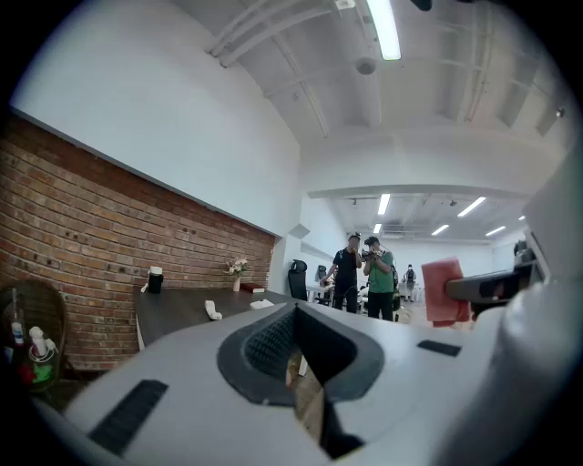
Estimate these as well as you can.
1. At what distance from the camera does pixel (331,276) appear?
The depth is 2.61 m.
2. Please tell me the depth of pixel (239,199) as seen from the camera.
Looks like 1.17 m.
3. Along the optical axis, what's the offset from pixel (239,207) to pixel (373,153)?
By about 0.41 m.
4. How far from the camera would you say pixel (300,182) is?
It's about 2.00 m away.
